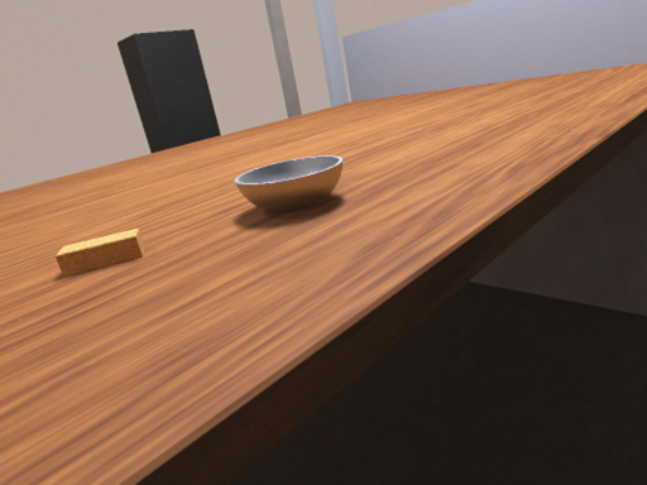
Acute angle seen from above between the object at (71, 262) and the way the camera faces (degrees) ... 78
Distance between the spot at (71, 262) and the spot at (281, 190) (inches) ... 6.5
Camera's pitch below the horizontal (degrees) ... 20
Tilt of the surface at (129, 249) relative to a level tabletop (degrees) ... 90
